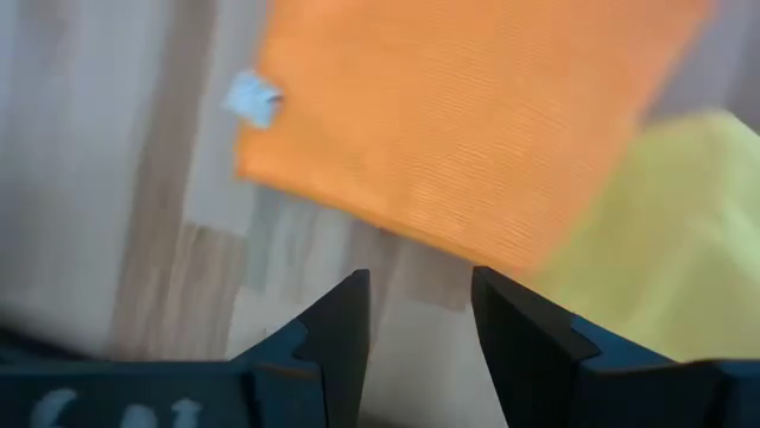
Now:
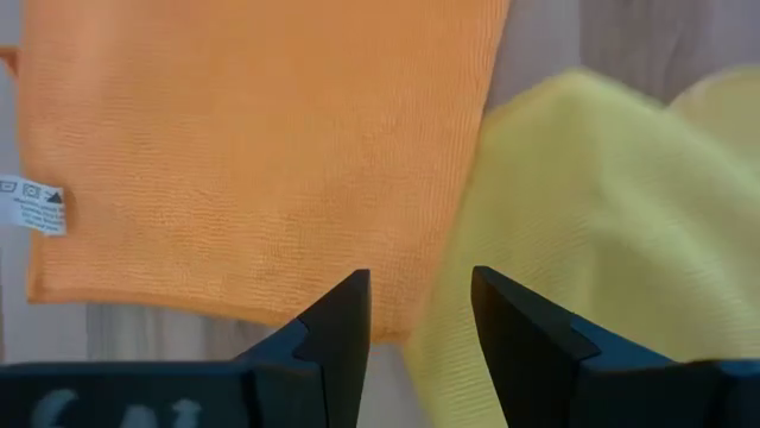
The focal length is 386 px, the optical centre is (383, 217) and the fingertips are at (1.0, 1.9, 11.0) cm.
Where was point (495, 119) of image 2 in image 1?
[648, 134]
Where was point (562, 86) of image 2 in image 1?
[709, 123]
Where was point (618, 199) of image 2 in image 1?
[729, 220]
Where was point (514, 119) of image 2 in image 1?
[664, 138]
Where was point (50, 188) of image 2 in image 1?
[272, 90]
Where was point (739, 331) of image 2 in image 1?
out of view
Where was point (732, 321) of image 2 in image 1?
out of view
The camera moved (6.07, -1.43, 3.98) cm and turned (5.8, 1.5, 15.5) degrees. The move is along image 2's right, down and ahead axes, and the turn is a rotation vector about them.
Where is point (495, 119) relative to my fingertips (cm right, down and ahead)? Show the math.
In image 1: (648, 134)
Lens distortion: small
Without the rotation = (648, 134) rotated by (-5.8, -1.5, -15.5) degrees = (602, 111)
Shift in x = 602 - 495 = 107 px
Pixels from centre = 602 - 383 = 219 px
Depth = (focal length × move right - pixels from centre × move ahead) / shift = (386 × 6.07 - 219 × 3.98) / 107 = (2343.02 - 871.62) / 107 = 1471.4 / 107 = 13.8 cm
Right of the camera = (x - centre x) × depth / focal length = (495 - 383) × 13.8 / 386 = 4.0 cm
Down from the camera = (y - centre y) × depth / focal length = (119 - 217) × 13.8 / 386 = -3.5 cm
From the fingertips = (right, down, depth) - fingertips = (4.0, -3.5, 13.8) - (1.0, 1.9, 11.0) = (3.0, -5.4, 2.8) cm
Would closing now pinch that exact spot? no
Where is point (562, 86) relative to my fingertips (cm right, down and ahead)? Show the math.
In image 1: (709, 123)
Lens distortion: small
Without the rotation = (709, 123) rotated by (-5.8, -1.5, -15.5) degrees = (653, 87)
Shift in x = 653 - 562 = 91 px
Pixels from centre = 653 - 383 = 270 px
Depth = (focal length × move right - pixels from centre × move ahead) / shift = (386 × 6.07 - 270 × 3.98) / 91 = (2343.02 - 1074.6) / 91 = 1268.42 / 91 = 13.9 cm
Right of the camera = (x - centre x) × depth / focal length = (562 - 383) × 13.9 / 386 = 6.4 cm
Down from the camera = (y - centre y) × depth / focal length = (86 - 217) × 13.9 / 386 = -4.7 cm
From the fingertips = (right, down, depth) - fingertips = (6.4, -4.7, 13.9) - (1.0, 1.9, 11.0) = (5.4, -6.6, 2.9) cm
Would closing now pinch that exact spot? no
